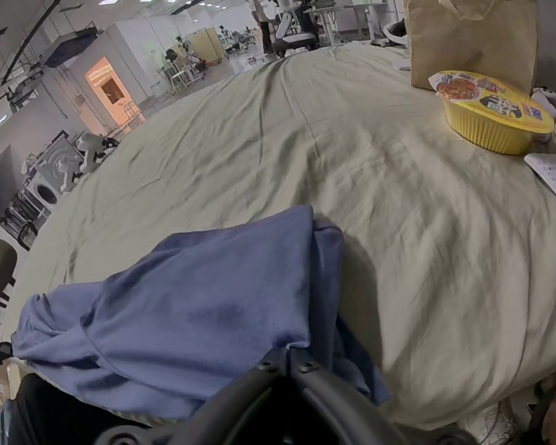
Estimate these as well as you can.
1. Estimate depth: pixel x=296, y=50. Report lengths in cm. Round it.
281
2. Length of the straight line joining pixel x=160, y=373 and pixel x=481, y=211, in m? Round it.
0.29
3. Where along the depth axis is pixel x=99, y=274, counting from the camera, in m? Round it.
0.28
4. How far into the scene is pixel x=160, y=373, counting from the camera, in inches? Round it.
5
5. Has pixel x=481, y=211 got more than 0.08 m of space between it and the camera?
yes
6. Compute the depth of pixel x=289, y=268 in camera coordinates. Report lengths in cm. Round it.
15
